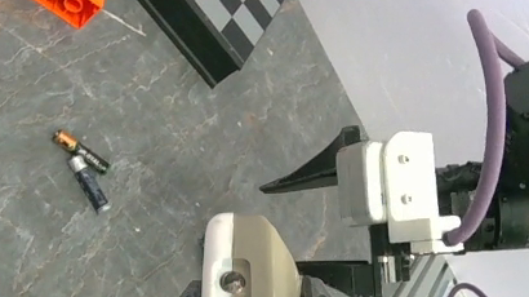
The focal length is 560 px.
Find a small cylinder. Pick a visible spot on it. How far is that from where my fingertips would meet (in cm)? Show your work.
Where the fingertips would meet: pixel (255, 290), depth ~ 14.9 cm
Small cylinder: pixel (78, 163), depth ~ 37.6 cm
Forward = object depth - fingertip depth = 37.6 - 14.9 = 22.7 cm
Right of the fingertips ~ -12.3 cm
Down from the fingertips ~ -5.7 cm
Distance = sqrt(forward**2 + right**2 + down**2) = sqrt(22.7**2 + (-12.3)**2 + (-5.7)**2) = 26.4 cm
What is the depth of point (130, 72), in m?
0.46
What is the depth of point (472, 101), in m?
0.74
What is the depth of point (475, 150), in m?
0.77
